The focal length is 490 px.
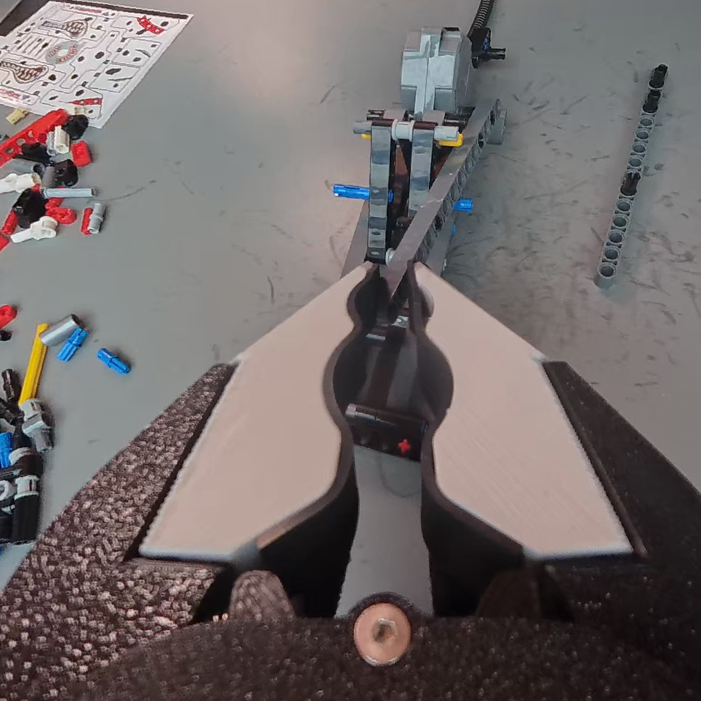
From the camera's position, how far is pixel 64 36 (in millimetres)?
349

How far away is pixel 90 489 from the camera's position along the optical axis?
8.1 centimetres

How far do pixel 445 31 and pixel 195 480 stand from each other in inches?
7.42

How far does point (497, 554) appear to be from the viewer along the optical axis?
68 mm

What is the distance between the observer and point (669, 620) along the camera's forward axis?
0.181 ft

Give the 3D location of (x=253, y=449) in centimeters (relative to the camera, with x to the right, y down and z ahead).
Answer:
(-1.5, 1.5, 8.1)

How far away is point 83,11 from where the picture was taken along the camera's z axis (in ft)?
1.169

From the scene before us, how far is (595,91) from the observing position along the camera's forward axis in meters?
0.219

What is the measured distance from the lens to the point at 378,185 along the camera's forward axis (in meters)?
0.180

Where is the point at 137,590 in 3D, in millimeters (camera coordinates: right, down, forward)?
(-25, 29, 64)

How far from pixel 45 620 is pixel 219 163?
24.1cm

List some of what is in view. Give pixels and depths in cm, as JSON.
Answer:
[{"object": "protruding blue pins", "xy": [350, 189], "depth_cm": 19.0}, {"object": "loose grey beam", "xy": [631, 180], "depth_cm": 18.5}, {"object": "partly built chassis", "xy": [417, 174], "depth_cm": 17.4}, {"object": "black spring", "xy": [485, 7], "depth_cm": 24.6}, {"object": "sticker sheet", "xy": [83, 54], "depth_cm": 33.6}]

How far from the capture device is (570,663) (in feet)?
0.162
